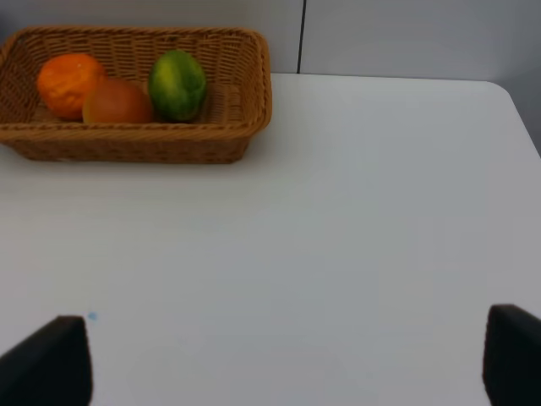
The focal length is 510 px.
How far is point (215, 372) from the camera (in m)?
0.390
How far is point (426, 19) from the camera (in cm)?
59.8
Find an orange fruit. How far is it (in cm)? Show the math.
Position in the image: (68, 76)
Endpoints: (51, 111), (85, 54)
Apparent span = sqrt((85 - 51)^2 + (111 - 54)^2) = 66 px
Physical span: about 7.0 cm
Depth = focal length * physical span / apparent span = 510 * 7.0 / 66 = 54.1 cm
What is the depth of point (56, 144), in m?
0.497
